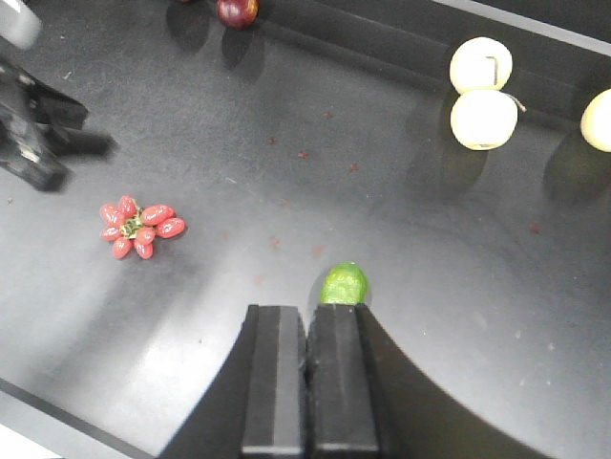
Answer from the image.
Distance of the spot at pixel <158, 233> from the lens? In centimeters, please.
58.5cm.

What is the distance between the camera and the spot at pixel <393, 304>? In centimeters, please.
57.0cm.

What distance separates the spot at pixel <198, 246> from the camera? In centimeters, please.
59.6cm.

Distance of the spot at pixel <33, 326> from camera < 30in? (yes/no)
Yes.

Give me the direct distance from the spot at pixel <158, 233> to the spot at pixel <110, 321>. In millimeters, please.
116mm.

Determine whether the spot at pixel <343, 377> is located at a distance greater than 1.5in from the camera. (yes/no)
Yes.

